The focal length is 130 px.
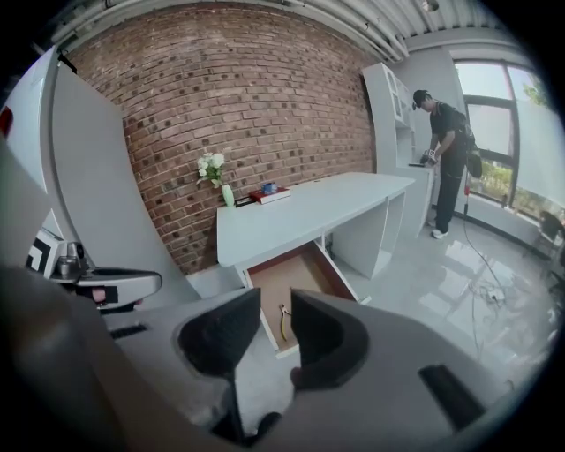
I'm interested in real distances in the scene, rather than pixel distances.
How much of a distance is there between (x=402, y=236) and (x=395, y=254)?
1.184 ft

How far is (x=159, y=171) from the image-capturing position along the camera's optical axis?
55.9 cm

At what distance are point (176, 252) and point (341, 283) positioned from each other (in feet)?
3.065

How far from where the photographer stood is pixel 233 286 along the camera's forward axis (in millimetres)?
967

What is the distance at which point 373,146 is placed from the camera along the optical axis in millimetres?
1217

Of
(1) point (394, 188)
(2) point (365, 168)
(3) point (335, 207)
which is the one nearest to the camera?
(3) point (335, 207)

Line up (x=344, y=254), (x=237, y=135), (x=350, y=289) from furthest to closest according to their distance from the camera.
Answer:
(x=344, y=254)
(x=237, y=135)
(x=350, y=289)

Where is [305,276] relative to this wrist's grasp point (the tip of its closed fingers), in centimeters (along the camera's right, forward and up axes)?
(11.4, 40.2, -14.8)

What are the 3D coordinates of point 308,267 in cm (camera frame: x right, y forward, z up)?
(12.6, 53.3, -16.8)

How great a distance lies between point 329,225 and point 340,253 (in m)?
0.881

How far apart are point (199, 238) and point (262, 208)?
1.643 feet

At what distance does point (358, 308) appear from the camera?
66mm

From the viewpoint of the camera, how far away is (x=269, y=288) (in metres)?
0.482

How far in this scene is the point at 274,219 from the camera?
0.455 meters

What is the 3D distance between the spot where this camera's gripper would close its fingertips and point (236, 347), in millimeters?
51

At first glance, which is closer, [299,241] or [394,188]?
[299,241]

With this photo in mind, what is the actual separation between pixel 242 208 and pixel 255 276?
1.088 ft

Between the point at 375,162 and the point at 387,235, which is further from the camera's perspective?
the point at 375,162

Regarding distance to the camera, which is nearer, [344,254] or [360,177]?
[360,177]

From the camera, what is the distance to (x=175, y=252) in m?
0.735

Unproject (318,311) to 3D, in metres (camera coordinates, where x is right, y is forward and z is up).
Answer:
(0.025, 0.073, -0.053)

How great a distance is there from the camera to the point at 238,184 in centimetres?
78.8

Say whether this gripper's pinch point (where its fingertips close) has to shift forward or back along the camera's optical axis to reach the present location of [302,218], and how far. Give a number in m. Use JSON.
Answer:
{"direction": "forward", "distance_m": 0.316}

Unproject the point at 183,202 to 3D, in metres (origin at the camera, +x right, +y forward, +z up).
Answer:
(-0.551, 0.675, 0.139)

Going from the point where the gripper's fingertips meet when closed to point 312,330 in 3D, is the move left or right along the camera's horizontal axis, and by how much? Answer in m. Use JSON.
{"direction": "right", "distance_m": 0.030}

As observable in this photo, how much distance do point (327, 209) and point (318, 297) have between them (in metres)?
0.399

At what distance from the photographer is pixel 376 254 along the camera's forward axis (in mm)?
786
